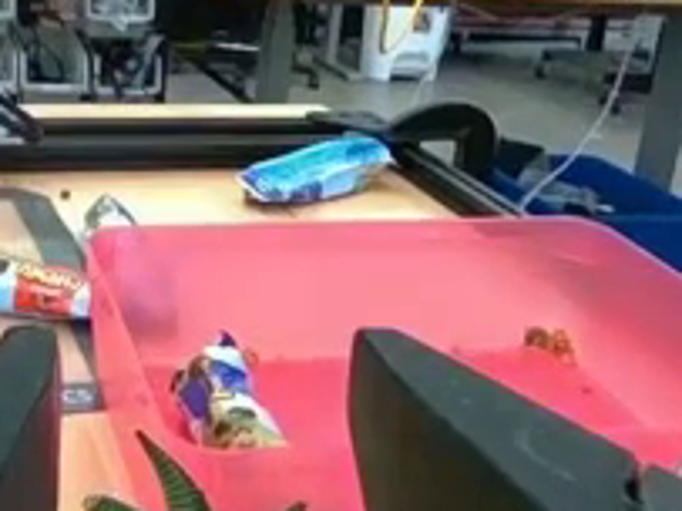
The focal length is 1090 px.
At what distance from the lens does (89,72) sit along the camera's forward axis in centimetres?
237.7

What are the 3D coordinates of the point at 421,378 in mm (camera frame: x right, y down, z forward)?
(6, 10, 95)

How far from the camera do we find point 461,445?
85mm

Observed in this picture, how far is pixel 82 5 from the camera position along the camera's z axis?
7.546 ft

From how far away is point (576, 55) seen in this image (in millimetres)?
5230

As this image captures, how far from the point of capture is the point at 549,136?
3.917 m

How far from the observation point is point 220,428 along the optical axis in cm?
41.4

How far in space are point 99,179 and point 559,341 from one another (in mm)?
335

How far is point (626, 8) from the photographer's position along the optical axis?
9.084 feet

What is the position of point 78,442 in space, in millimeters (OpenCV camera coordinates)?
(-108, 77, 441)

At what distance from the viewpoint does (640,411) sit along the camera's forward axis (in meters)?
0.538

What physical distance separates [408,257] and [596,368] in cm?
10.5

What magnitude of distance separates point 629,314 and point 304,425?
174 millimetres

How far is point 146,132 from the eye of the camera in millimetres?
811

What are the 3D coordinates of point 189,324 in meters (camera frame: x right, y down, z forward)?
(-0.072, 0.032, 0.508)
